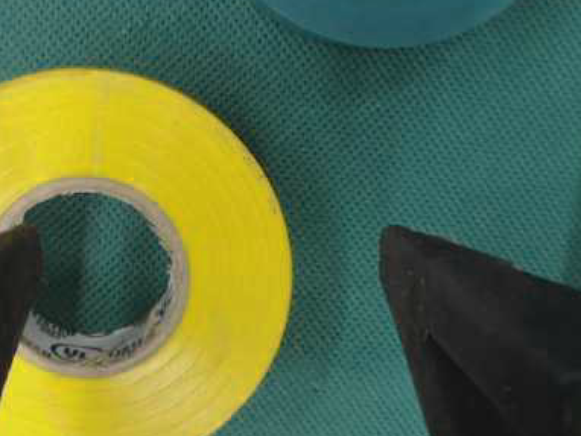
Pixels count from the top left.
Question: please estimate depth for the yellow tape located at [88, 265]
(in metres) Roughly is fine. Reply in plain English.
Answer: Looking through the camera, the yellow tape located at [88, 265] is about 0.19 m away.

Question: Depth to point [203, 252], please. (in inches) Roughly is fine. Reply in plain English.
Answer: Point [203, 252] sits 7 in from the camera.

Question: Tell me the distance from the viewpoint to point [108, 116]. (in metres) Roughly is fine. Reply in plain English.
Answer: Along the camera's viewing axis, point [108, 116] is 0.17 m out.

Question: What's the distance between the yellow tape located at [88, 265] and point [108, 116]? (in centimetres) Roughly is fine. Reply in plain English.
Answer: The direct distance between the yellow tape located at [88, 265] and point [108, 116] works out to 4 cm.

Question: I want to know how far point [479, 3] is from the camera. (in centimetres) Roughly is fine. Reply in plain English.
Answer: From where the picture was taken, point [479, 3] is about 17 cm away.

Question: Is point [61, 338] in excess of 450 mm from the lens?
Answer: No.

